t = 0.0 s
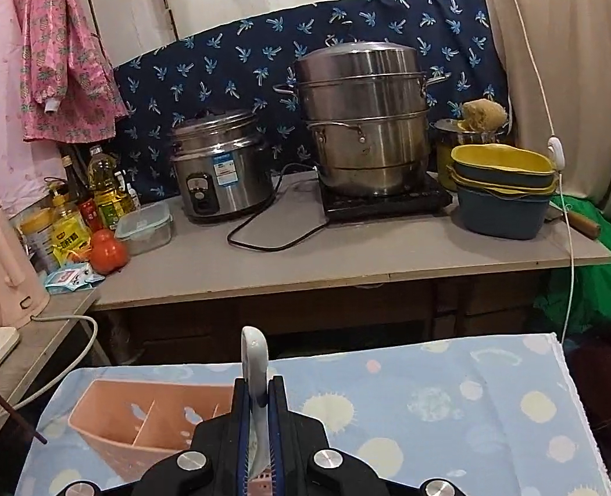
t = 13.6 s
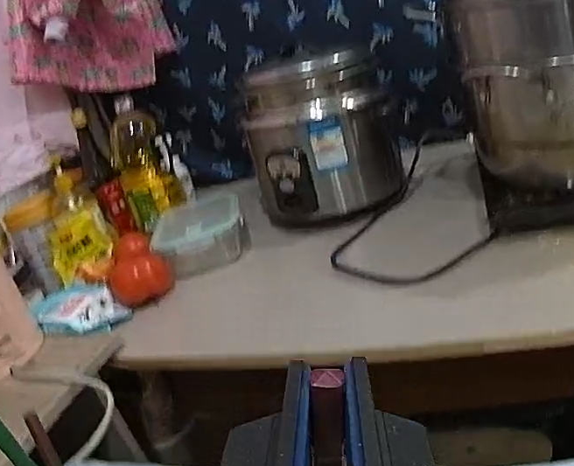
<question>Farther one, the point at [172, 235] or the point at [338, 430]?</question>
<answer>The point at [172, 235], I'd say.</answer>
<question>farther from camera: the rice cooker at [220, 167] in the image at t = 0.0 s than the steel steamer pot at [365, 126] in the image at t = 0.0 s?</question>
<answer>Yes</answer>
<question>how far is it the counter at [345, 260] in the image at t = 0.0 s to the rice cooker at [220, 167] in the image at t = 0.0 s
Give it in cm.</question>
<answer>The distance is about 38.4 cm.</answer>
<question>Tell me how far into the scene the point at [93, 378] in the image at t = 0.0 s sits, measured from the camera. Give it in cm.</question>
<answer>The point at [93, 378] in the image at t = 0.0 s sits about 47.4 cm away.</answer>
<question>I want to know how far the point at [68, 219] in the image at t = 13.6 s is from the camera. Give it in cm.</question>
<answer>Depth: 85.0 cm.</answer>
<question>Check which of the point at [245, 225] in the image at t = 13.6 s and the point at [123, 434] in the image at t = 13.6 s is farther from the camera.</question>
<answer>The more distant is the point at [245, 225] in the image at t = 13.6 s.</answer>
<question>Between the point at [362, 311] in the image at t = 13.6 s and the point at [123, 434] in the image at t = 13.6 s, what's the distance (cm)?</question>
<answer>39.1 cm or so.</answer>
